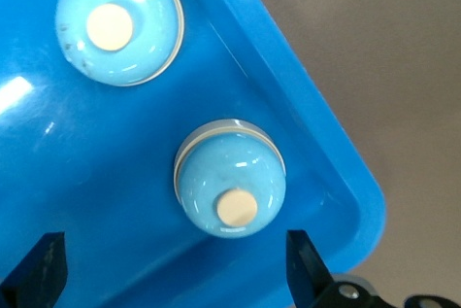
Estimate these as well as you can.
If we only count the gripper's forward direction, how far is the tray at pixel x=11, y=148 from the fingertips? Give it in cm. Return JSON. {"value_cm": 5.9}
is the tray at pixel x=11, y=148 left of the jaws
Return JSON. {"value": true}
